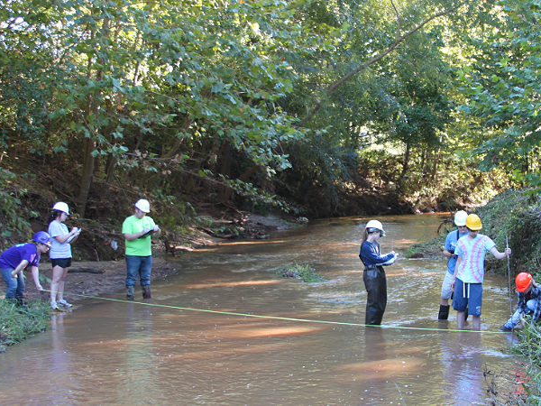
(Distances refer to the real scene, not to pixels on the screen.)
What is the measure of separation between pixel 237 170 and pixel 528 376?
1953cm

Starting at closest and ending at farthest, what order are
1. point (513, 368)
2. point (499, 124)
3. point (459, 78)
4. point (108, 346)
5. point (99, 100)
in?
point (513, 368), point (108, 346), point (459, 78), point (99, 100), point (499, 124)

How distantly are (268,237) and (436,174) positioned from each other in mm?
16496

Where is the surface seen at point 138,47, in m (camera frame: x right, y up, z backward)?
(-2.82, 3.32, -10.87)

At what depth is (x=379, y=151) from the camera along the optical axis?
3168 cm

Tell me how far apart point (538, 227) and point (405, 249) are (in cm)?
633

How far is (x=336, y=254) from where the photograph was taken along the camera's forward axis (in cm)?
1442

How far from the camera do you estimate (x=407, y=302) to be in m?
8.47

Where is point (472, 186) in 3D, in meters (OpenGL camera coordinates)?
(12.81, 1.06, -32.36)

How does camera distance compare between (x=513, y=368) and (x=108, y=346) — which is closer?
(x=513, y=368)

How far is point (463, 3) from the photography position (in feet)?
52.6

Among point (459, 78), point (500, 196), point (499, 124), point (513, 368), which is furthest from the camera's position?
point (500, 196)

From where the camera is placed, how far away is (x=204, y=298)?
8938 millimetres

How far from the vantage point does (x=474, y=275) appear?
6332 mm

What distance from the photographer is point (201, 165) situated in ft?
67.1

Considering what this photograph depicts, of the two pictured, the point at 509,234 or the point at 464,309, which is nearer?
the point at 464,309

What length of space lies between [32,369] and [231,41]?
18.5 feet

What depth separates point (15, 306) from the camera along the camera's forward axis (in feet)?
22.7

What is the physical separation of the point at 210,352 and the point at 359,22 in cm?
1440

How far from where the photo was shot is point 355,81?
1716 centimetres

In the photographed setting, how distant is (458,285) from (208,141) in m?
13.7

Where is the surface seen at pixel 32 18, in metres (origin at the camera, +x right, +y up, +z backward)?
(-4.01, 3.11, -8.58)
